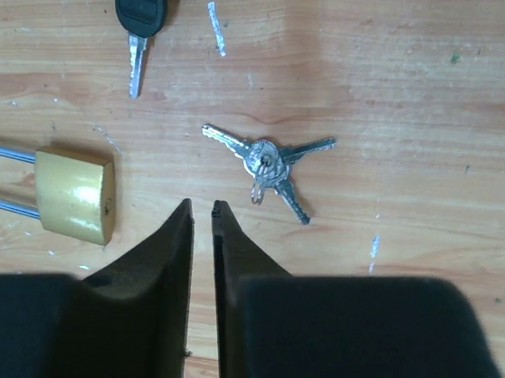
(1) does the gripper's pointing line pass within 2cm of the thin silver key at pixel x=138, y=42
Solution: no
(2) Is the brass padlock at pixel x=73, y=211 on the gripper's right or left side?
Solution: left
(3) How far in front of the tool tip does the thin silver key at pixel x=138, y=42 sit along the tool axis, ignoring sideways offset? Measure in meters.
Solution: 0.089m
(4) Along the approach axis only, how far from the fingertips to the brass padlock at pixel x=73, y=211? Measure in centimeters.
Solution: 4.5cm
